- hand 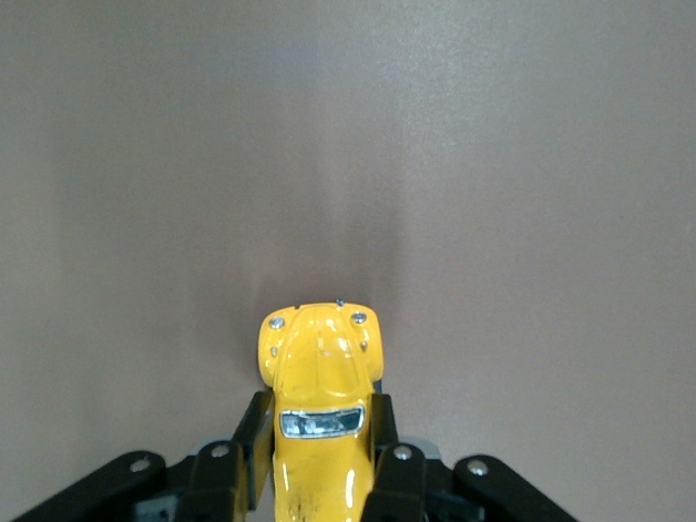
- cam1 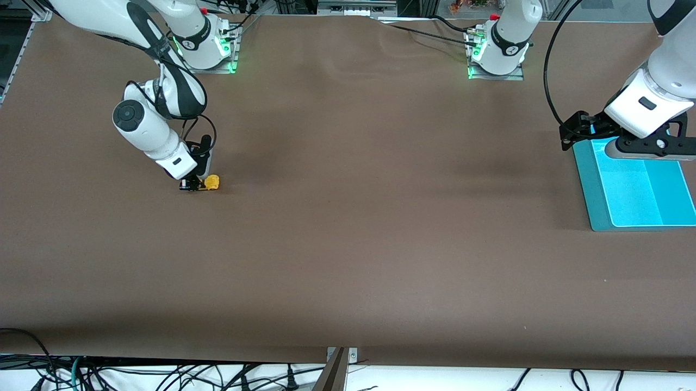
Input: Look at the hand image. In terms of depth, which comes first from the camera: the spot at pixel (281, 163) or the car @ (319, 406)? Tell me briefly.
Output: The car @ (319, 406) is closest.
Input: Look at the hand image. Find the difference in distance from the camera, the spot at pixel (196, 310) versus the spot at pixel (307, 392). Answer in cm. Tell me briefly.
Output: 3 centimeters more distance.
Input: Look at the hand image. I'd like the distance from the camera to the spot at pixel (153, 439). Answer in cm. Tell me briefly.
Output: 18 centimeters, roughly.
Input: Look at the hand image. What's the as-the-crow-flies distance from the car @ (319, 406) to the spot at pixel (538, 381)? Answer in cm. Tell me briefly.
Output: Estimated: 10 centimeters.
